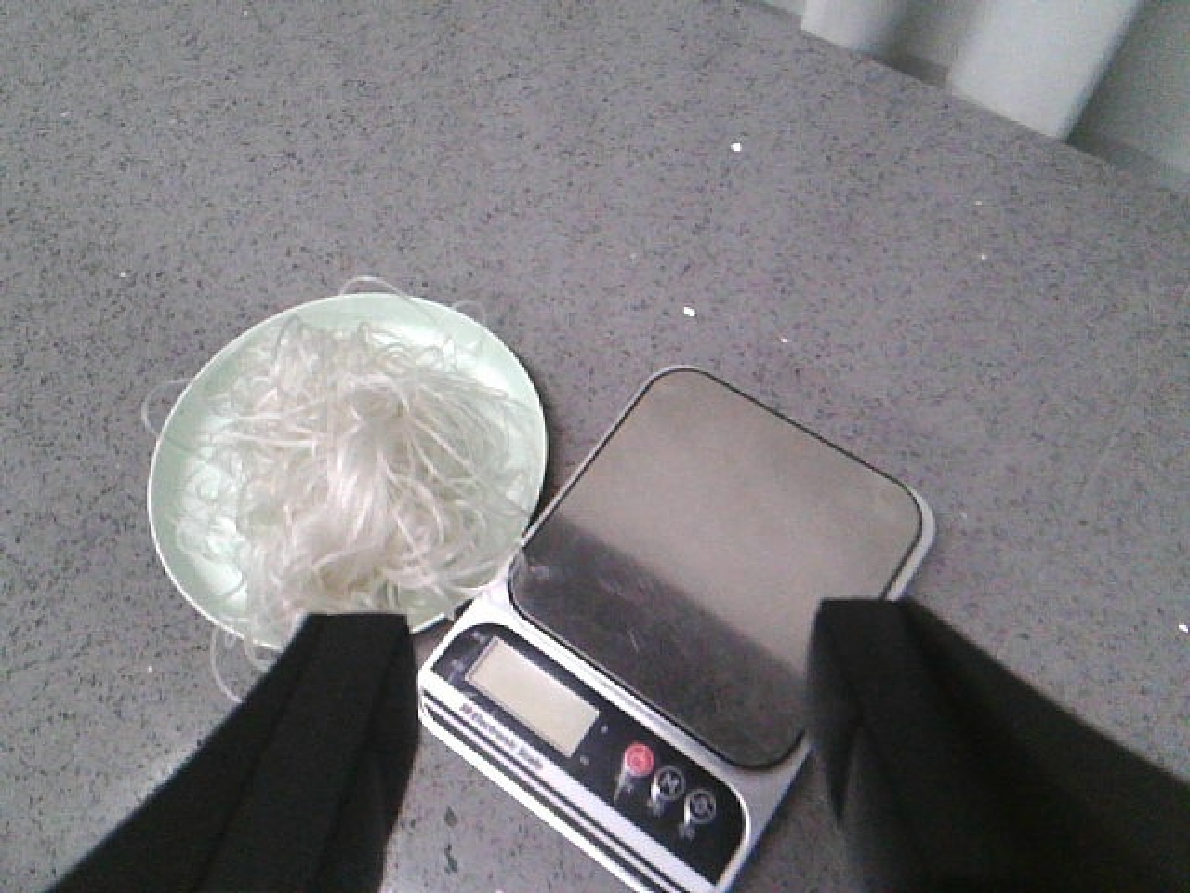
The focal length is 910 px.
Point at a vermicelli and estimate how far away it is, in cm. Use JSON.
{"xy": [363, 466], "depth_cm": 37.3}
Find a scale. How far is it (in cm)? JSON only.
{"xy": [727, 540], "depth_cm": 39.0}
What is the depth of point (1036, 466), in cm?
43.9
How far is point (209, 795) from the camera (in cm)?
7.7
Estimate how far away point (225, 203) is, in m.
0.53
